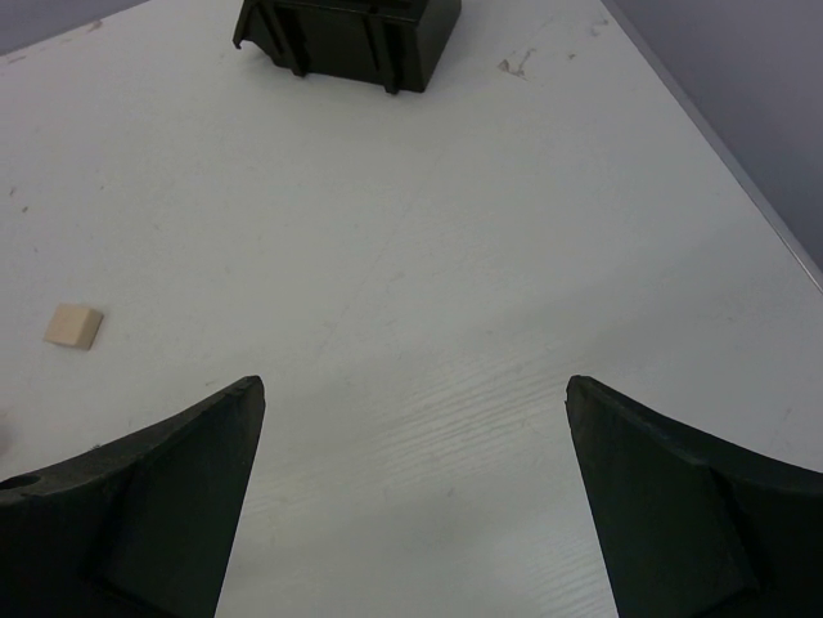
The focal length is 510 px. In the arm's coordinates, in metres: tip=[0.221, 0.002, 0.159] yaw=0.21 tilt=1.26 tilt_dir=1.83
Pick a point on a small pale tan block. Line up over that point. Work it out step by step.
Small pale tan block: pixel (75, 322)
Spot straight below the gripper: (458, 450)
Error right in the picture: about -0.277 m
Error up in the picture: about 0.093 m
Picture right, in the arm's axes = (cos(yaw), sin(yaw)) = (cos(0.21), sin(0.21)) = (0.978, 0.208)
Picture up, in the arm's axes = (-sin(yaw), cos(yaw)) = (-0.208, 0.978)
Move = error right * picture right + error up * picture up = -0.277 * (0.978, 0.208) + 0.093 * (-0.208, 0.978) = (-0.290, 0.033) m
New position = tip + move = (0.221, 0.002) + (-0.290, 0.033) = (-0.069, 0.035) m
Length of the move = sqrt((-0.290)^2 + 0.033^2) = 0.292 m
Lined up before the move (within 0.02 m)? 0.292 >= 0.02, so no
